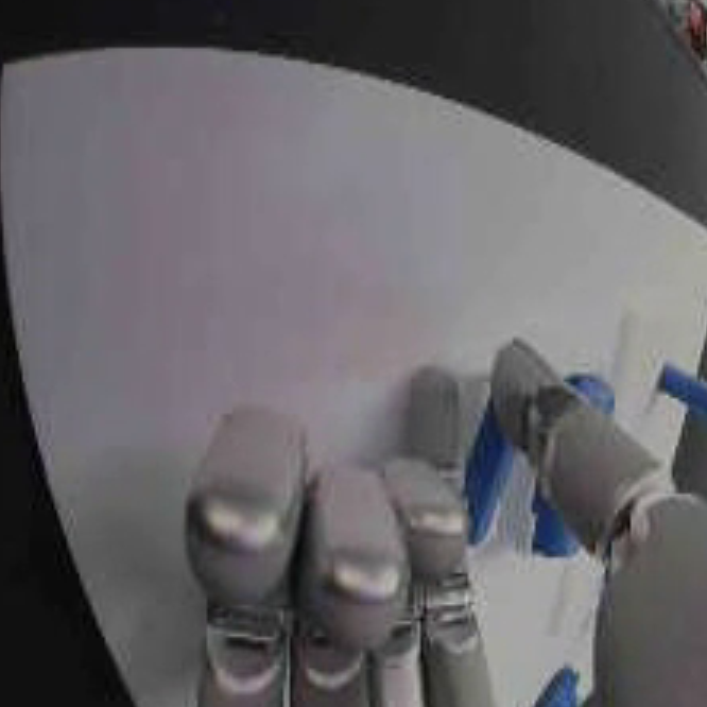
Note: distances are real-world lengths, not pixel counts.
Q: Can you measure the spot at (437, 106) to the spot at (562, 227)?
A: 0.065 m
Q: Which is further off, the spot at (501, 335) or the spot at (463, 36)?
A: the spot at (501, 335)
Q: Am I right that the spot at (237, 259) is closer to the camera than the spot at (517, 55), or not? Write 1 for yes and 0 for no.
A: 1
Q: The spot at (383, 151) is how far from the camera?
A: 0.109 m
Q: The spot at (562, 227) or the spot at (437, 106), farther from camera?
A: the spot at (562, 227)
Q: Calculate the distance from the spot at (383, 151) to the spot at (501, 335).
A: 0.067 m
